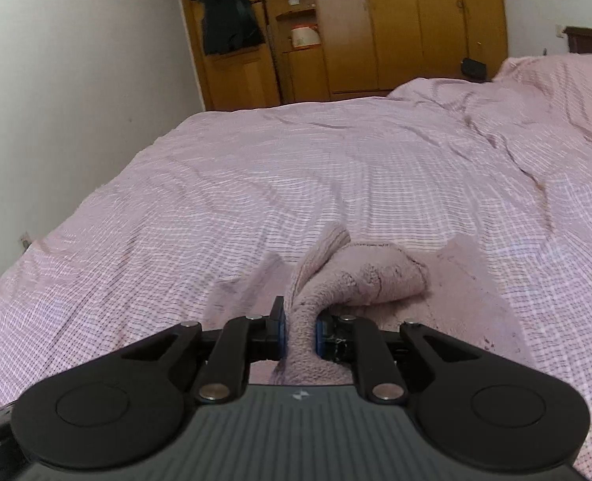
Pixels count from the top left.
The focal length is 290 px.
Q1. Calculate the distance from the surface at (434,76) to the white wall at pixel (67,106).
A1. Approximately 2.87 m

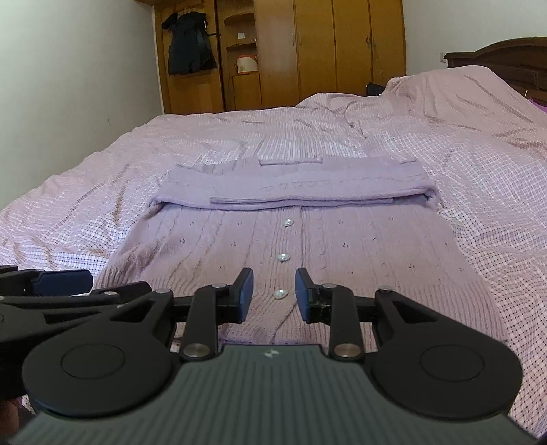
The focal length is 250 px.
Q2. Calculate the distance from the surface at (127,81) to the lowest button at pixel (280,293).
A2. Approximately 3.26 m

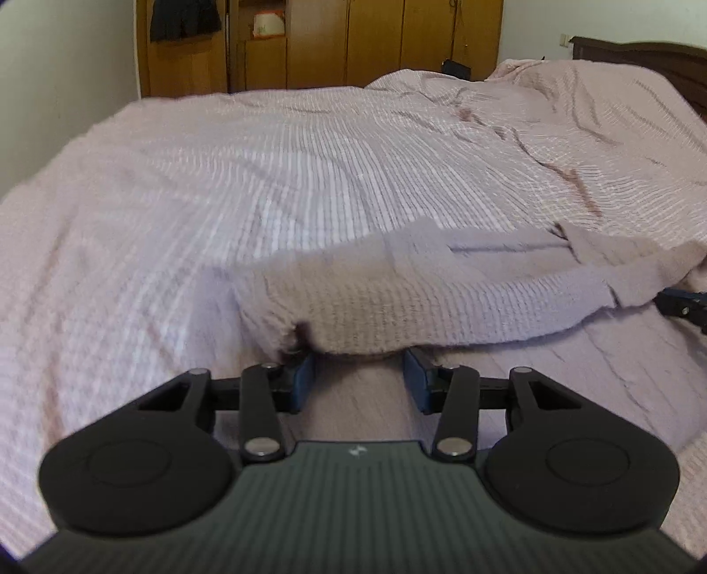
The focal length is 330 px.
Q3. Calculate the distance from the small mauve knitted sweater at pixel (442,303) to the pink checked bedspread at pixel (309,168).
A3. Approximately 0.29 m

